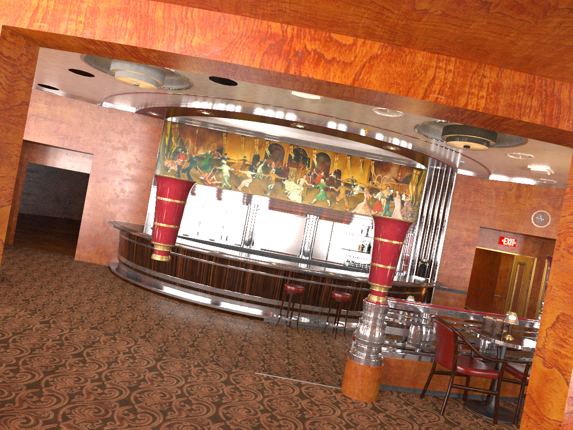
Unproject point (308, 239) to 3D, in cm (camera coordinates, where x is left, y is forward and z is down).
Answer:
(-51, 1168, 41)

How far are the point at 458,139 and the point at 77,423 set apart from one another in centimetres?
632

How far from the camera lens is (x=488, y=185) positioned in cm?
1139

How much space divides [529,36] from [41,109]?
11042 millimetres

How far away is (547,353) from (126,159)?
10420 mm

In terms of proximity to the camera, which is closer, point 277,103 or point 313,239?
point 277,103

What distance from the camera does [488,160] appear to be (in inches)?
372

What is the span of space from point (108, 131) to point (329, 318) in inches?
259

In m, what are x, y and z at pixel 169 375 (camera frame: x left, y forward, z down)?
(0.96, 4.09, 1.27)

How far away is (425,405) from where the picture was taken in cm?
455

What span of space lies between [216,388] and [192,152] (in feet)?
27.4

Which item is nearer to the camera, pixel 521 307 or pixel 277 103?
pixel 277 103

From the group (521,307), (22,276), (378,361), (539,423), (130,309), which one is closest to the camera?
(539,423)

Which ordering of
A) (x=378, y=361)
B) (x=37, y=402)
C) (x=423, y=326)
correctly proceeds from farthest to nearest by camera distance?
(x=423, y=326), (x=378, y=361), (x=37, y=402)

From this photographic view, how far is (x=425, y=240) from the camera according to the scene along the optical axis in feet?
37.7

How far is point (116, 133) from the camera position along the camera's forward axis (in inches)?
445

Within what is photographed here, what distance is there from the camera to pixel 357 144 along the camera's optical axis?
1149 cm

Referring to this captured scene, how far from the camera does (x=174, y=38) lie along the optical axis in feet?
6.80

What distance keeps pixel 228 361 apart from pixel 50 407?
3.04m

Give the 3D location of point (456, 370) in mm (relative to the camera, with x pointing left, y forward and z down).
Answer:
(-1506, 4399, 1316)

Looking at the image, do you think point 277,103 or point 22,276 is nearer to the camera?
point 277,103

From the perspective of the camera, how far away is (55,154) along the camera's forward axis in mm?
11754

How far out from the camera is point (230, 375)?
4.37 meters
